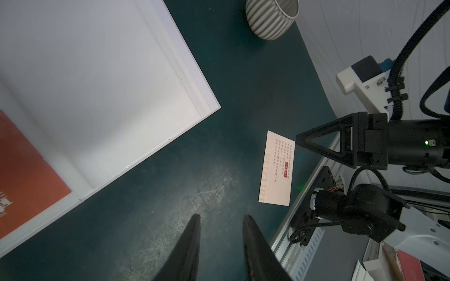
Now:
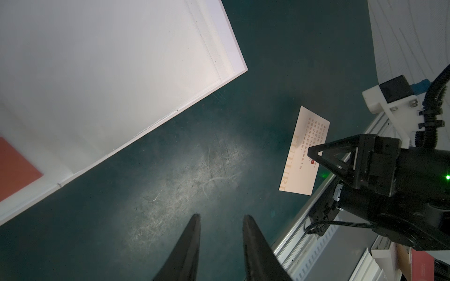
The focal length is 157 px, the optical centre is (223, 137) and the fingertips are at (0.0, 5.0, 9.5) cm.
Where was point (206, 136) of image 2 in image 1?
[192, 158]
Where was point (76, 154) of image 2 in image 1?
[95, 173]
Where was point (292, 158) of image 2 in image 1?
[266, 173]
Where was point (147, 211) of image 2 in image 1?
[146, 222]
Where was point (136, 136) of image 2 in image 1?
[139, 160]
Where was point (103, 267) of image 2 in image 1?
[109, 274]
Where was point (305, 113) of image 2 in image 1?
[271, 135]
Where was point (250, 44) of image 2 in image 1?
[220, 89]
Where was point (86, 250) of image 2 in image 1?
[96, 258]
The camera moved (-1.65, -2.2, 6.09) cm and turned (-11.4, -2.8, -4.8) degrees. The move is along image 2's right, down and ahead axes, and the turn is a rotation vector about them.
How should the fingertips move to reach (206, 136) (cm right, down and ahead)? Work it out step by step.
In image 1: (192, 158)
Lens distortion: small, but non-square pixels can throw off triangulation
Depth by eye ≈ 19.5 cm
Right of the camera = (x − centre x) × depth / focal length = (206 − 223) × 19.5 / 157 = -2.1 cm
Down from the camera = (y − centre y) × depth / focal length = (136 − 137) × 19.5 / 157 = -0.1 cm
Offset = (right, down, depth) − fingertips = (-2.1, -0.1, 19.5) − (0.0, 5.0, 9.5) = (-2.1, -5.1, 10.0) cm
Between the fingers? no
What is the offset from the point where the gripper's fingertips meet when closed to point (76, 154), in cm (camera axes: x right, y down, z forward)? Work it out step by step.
In image 1: (95, 173)
Lens distortion: small
With the camera's turn undone = (95, 173) rotated by (11.4, 2.8, 4.8) degrees = (108, 131)
Disparity in x = 108 − 76 = 32 px
Pixels from centre = 108 − 223 = -115 px
Depth = (focal length × move right − pixels from centre × move ahead) / disparity = (157 × (-1.65) − (-115) × 6.09) / 32 = (-259.05 − (-700.35)) / 32 = 441.3 / 32 = 13.8 cm
Right of the camera = (x − centre x) × depth / focal length = (76 − 223) × 13.8 / 157 = -12.9 cm
Down from the camera = (y − centre y) × depth / focal length = (154 − 137) × 13.8 / 157 = 1.5 cm
Offset = (right, down, depth) − fingertips = (-12.9, 1.5, 13.8) − (0.0, 5.0, 9.5) = (-12.9, -3.5, 4.3) cm
Between the fingers? no
